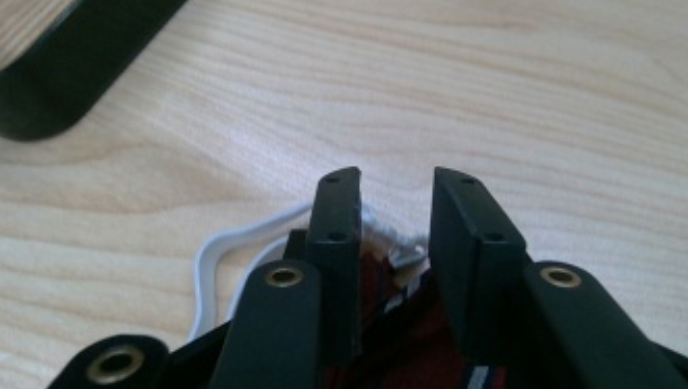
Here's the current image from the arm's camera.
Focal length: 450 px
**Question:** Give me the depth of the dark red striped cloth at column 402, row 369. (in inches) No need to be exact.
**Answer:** Close to 4 in.

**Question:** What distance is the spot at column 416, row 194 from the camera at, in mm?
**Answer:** Around 138 mm.

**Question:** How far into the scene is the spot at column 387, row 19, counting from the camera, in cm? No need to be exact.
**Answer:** Approximately 17 cm.

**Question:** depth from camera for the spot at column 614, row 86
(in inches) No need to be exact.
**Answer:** It's about 6 in away.

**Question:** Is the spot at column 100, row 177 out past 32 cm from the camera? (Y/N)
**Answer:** N

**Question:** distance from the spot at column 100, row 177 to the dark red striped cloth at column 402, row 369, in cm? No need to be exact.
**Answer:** My estimate is 11 cm.

